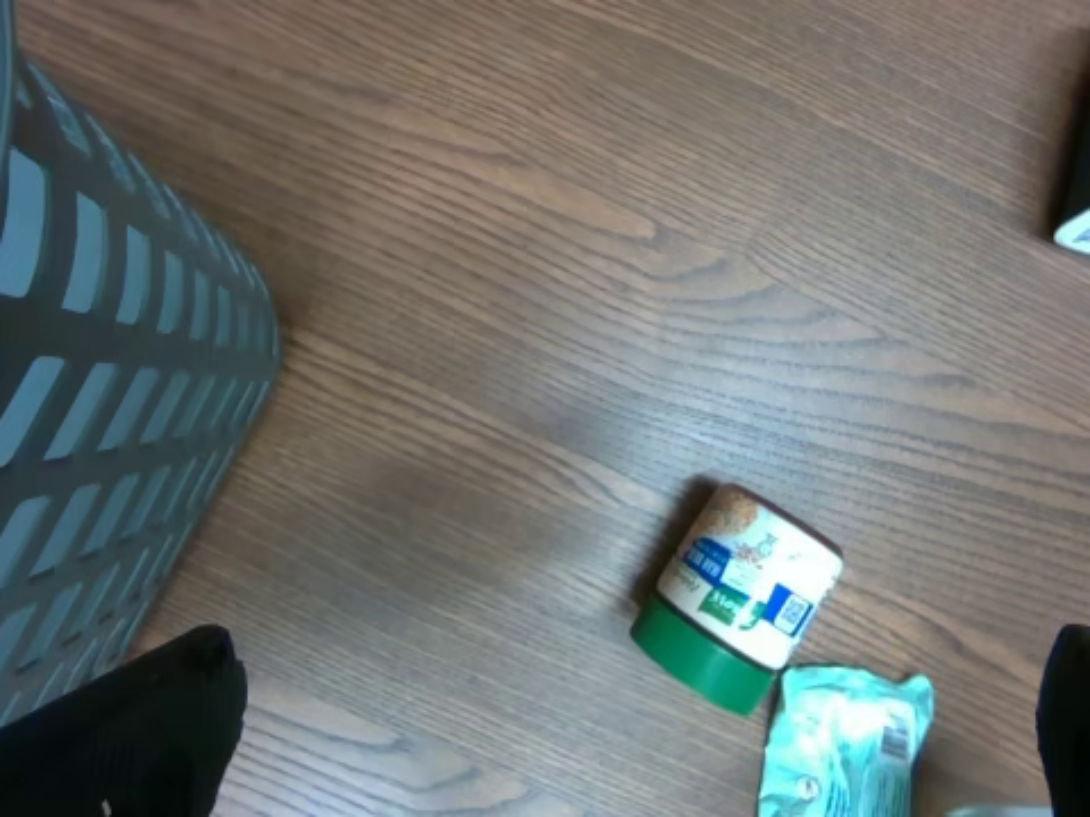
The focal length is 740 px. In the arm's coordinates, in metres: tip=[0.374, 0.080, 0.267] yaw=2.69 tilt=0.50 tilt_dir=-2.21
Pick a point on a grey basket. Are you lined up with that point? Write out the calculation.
Grey basket: at (78, 339)
Going straight down, the gripper lands at: (545, 494)
Error right in the image: about -0.104 m
Error up in the image: about 0.050 m
Image right, in the arm's axes = (cos(yaw), sin(yaw)) = (cos(2.69), sin(2.69)) = (-0.900, 0.436)
Image up, in the arm's axes = (-sin(yaw), cos(yaw)) = (-0.436, -0.900)
Move = error right * image right + error up * image up = -0.104 * (-0.900, 0.436) + 0.050 * (-0.436, -0.900) = (0.072, -0.090) m
Target = tip + move = (0.374, 0.080) + (0.072, -0.090) = (0.446, -0.010) m
Distance to move = sqrt(0.072^2 + (-0.090)^2) = 0.115 m
Lined up (within 0.02 m)? 0.115 >= 0.02, so no
